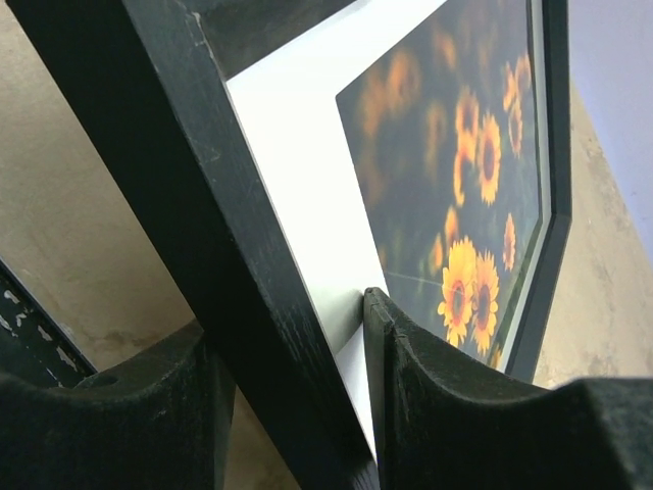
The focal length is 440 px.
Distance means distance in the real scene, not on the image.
distance between the spot at (10, 36) and the spot at (460, 121) - 22.2 cm.
depth of the spot at (194, 66) - 7.7 cm.
farther target (the spot at (51, 47), the spot at (642, 252)) - The spot at (642, 252).
the spot at (454, 113) depth estimate - 22.0 cm.
the spot at (10, 36)/the spot at (135, 361) closer to camera - The spot at (135, 361).
the spot at (460, 121) depth (from camera) - 22.8 cm.
